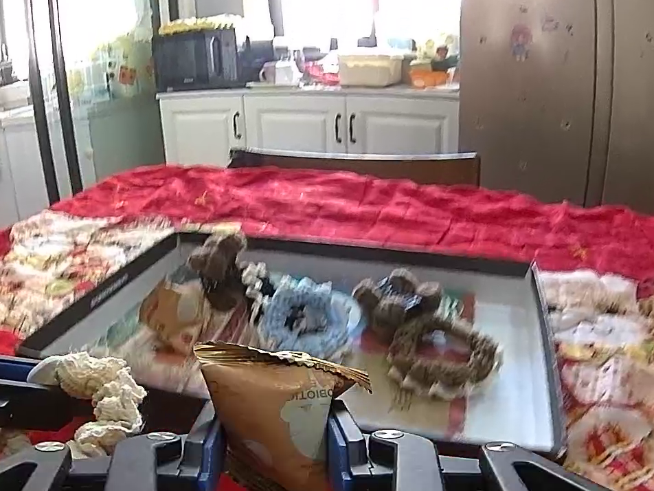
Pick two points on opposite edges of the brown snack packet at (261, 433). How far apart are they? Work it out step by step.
Physical size ≈ 3.8 cm
Endpoints: (245, 487), (287, 352)
Apparent size = √((287 − 245)² + (487 − 352)²) = 141 px
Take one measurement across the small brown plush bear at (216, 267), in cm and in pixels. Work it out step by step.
Physical size ≈ 5.8 cm
Endpoints: (214, 308), (218, 233)
Apparent size = √((218 − 214)² + (308 − 233)²) = 75 px
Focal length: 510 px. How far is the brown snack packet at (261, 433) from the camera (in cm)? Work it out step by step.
Depth = focal length × physical size ÷ apparent size = 510 × 3.8 ÷ 141 = 13.7 cm
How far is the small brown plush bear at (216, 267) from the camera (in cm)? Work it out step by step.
Depth = focal length × physical size ÷ apparent size = 510 × 5.8 ÷ 75 = 39.4 cm
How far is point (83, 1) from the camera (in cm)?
185.4
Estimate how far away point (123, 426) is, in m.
0.170
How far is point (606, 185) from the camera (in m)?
1.194
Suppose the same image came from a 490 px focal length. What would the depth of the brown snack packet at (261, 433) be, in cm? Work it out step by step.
Depth = focal length × physical size ÷ apparent size = 490 × 3.8 ÷ 141 = 13.2 cm
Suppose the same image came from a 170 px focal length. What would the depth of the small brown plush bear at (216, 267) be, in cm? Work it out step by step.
Depth = focal length × physical size ÷ apparent size = 170 × 5.8 ÷ 75 = 13.1 cm
